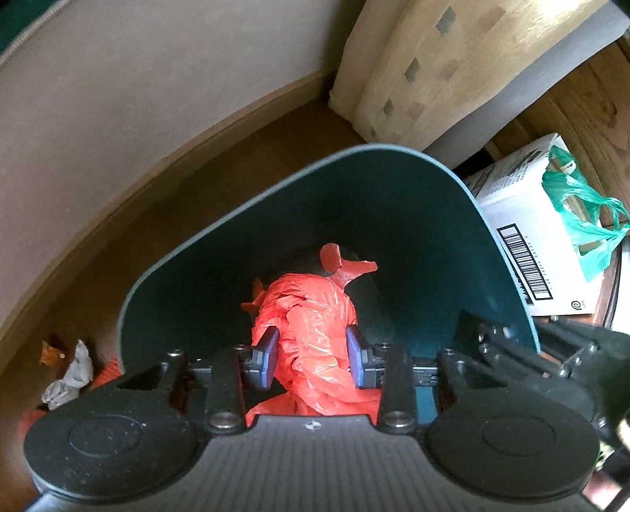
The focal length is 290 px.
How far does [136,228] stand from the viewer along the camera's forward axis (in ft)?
1.26

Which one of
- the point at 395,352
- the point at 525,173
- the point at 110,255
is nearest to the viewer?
the point at 395,352

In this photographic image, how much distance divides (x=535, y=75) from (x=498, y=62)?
0.10 m

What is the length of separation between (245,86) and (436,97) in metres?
0.21

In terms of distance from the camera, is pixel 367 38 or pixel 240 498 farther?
pixel 367 38

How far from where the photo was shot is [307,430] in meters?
0.06

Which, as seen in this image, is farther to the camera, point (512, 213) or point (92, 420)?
point (512, 213)

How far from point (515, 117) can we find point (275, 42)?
32.6 centimetres

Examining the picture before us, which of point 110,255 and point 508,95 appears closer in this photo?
point 508,95

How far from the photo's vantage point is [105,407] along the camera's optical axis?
0.05m

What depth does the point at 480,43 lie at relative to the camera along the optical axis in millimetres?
175

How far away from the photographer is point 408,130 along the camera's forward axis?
344 mm

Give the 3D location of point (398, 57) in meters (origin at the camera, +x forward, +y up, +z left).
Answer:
(0.252, 0.218, -0.089)

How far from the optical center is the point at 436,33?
19.7 centimetres

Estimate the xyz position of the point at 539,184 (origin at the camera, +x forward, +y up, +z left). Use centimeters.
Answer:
(22.7, 7.6, -22.7)

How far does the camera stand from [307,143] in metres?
0.43

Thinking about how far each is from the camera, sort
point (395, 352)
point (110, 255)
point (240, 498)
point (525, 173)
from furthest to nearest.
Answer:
1. point (110, 255)
2. point (525, 173)
3. point (395, 352)
4. point (240, 498)

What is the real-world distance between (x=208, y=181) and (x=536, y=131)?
1.584 feet

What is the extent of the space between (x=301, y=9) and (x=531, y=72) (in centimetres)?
26.1

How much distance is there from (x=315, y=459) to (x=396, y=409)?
0.02 meters

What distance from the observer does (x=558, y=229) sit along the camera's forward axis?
23.4 centimetres

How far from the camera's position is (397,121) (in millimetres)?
343

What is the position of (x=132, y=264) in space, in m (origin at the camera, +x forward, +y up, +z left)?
(0.382, -0.007, 0.277)
